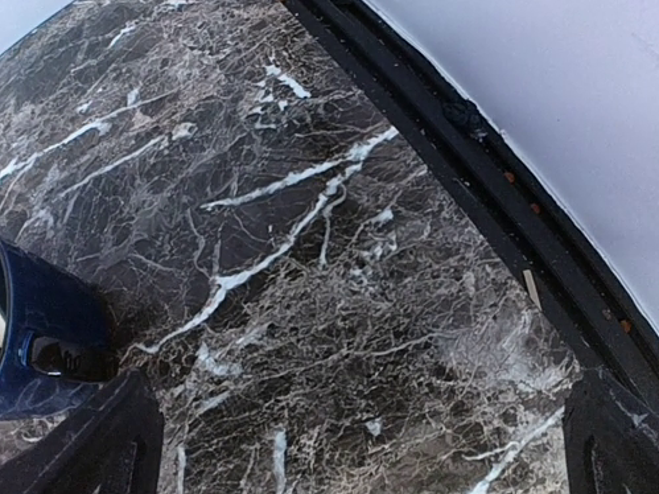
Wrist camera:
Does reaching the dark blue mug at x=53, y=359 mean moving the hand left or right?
Left.
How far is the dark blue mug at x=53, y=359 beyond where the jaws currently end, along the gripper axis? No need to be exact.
4 cm.
